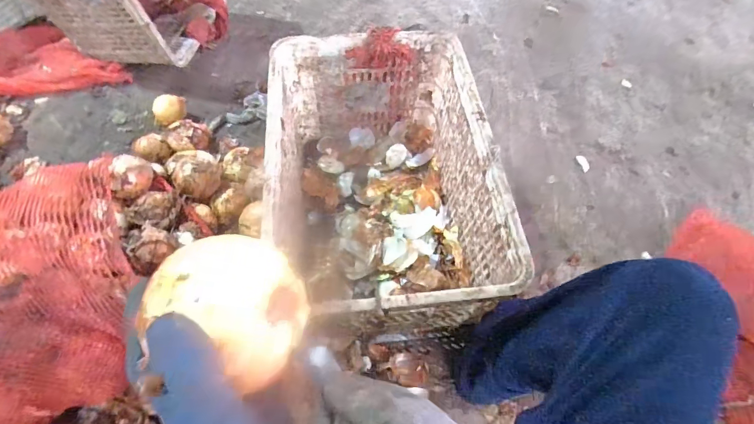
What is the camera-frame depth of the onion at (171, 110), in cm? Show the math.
Edge pixels: (151, 110), (186, 110)
Real span parallel to the image plane ~ 8.8 cm
Span in pixels = 186 - 151 = 35 px
Focal length ~ 370 px
Distance = focal length * real span / span in pixels = 370 * 8.8 / 35 = 93.0 cm
